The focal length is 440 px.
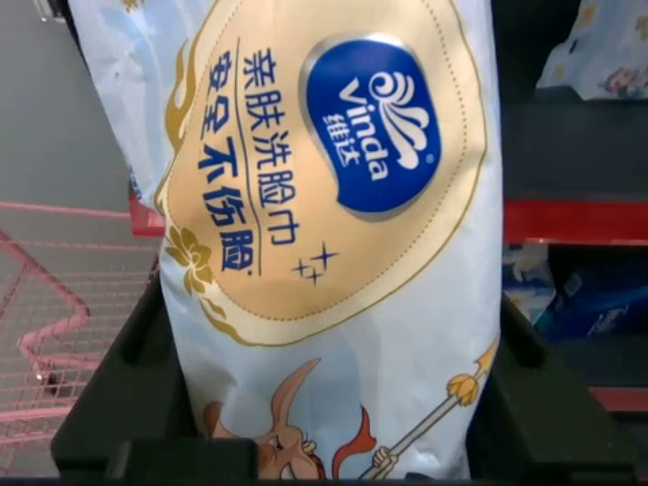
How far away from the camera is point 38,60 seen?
215.8 cm

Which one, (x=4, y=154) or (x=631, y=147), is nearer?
(x=631, y=147)

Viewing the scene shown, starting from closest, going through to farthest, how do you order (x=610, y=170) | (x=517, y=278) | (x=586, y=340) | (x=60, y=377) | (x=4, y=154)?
(x=610, y=170) → (x=517, y=278) → (x=586, y=340) → (x=60, y=377) → (x=4, y=154)

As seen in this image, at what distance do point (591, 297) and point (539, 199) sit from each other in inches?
14.28

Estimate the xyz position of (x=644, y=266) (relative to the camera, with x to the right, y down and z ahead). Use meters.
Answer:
(0.464, 0.035, 0.703)

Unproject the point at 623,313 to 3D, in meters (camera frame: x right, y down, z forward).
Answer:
(0.460, 0.111, 0.741)

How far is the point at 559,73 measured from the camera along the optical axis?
51.4 cm

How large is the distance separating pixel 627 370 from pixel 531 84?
51.8 centimetres

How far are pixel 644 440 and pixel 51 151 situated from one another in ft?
6.940

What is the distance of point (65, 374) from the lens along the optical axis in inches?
41.78

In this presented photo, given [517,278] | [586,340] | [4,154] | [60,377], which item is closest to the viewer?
[517,278]

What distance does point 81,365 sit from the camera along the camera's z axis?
3.382 ft

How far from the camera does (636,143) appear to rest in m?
0.460

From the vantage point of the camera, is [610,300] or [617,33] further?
[610,300]

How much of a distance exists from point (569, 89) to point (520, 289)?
0.245m

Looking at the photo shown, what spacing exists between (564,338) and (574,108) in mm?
433

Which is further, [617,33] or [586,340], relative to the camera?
[586,340]

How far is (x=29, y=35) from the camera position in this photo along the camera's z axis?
7.497 ft

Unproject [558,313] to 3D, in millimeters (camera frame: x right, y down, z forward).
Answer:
(365, 113, 742)

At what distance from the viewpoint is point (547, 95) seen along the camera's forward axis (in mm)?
510

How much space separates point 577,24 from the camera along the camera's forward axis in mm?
485

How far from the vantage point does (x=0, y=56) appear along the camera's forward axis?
2.173m

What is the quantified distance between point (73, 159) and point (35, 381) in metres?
1.004
